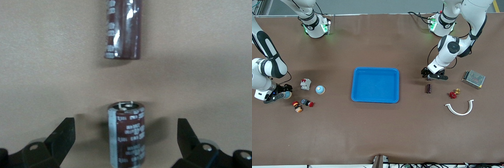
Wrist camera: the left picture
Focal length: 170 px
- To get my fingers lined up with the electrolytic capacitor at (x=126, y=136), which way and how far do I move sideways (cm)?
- right: 0.3cm
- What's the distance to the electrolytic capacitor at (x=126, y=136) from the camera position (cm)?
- approximately 13.0cm
